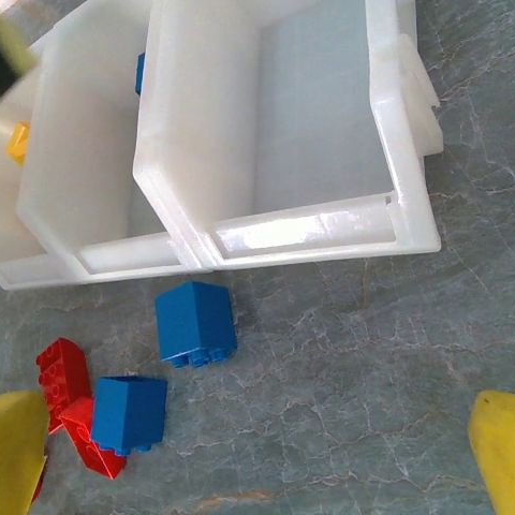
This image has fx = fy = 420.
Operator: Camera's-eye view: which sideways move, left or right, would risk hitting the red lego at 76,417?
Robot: left
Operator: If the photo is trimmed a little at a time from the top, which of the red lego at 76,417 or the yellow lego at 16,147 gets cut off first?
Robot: the yellow lego
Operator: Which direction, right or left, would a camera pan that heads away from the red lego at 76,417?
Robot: right
